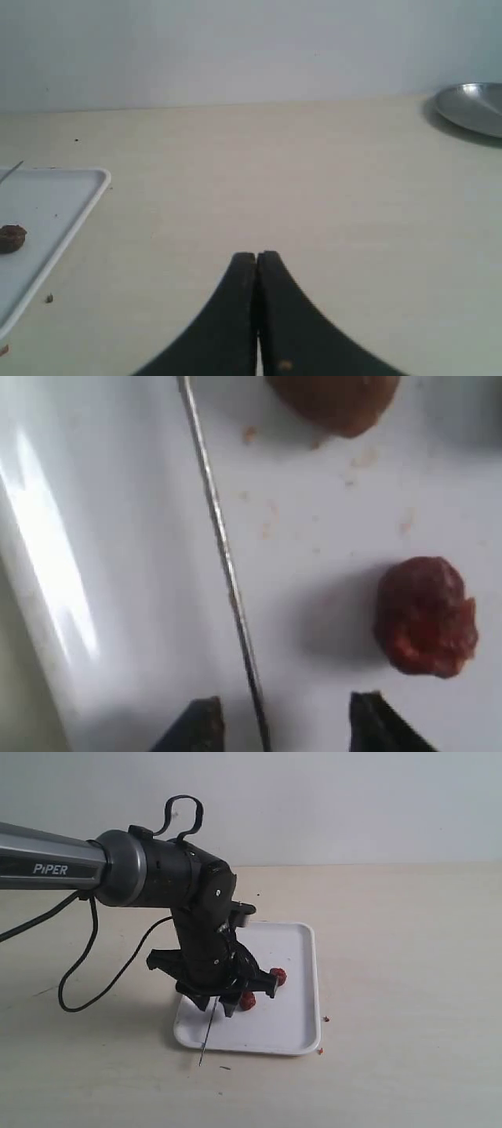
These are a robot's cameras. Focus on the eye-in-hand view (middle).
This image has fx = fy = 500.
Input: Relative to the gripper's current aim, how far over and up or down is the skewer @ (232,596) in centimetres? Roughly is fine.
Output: left 1; up 3
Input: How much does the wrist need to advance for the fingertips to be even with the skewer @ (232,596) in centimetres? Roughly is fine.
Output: 2
